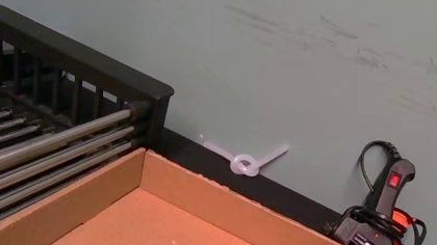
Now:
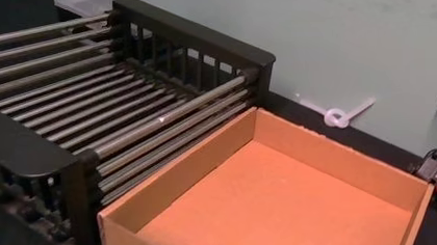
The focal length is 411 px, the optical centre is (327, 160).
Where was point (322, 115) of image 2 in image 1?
[228, 161]
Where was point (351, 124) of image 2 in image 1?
[261, 172]
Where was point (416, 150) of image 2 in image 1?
[333, 205]
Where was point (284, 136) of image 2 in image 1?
[178, 185]
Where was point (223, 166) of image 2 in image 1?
[92, 222]
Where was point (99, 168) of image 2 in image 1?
out of view
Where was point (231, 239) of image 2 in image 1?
out of view
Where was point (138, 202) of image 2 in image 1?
out of view
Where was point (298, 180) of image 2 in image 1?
[191, 240]
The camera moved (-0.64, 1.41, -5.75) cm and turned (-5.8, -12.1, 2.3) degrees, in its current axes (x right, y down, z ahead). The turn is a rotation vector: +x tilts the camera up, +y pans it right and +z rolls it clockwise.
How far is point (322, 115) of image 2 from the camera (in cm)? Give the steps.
In image 1: (228, 161)
Lens distortion: small
Without the rotation = (228, 161) rotated by (5.8, 12.1, -2.3) degrees = (316, 122)
Parallax in y = 122 − 115 = 7 px, too small to triangulate
Depth by eye ≈ 53.0 cm
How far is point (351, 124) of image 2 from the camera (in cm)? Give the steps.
In image 1: (261, 172)
Lens distortion: small
Without the rotation = (261, 172) rotated by (5.8, 12.1, -2.3) degrees = (348, 131)
Parallax in y = 131 − 124 = 7 px, too small to triangulate
Depth by eye ≈ 52.6 cm
